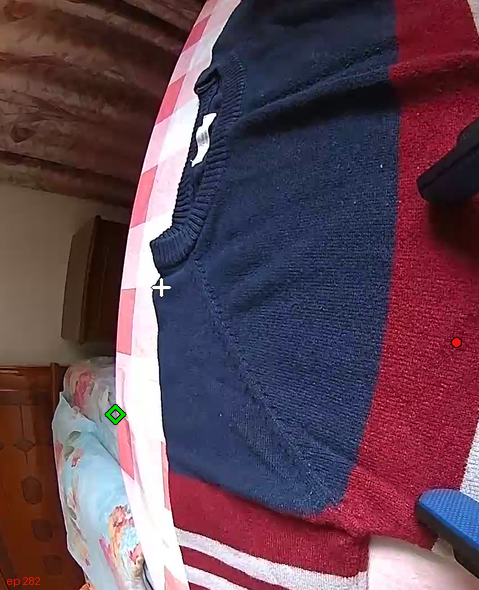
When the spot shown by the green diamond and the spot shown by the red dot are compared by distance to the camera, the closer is the spot shown by the red dot.
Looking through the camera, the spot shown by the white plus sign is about 239 millimeters away.
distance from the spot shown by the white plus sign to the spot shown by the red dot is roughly 192 millimeters
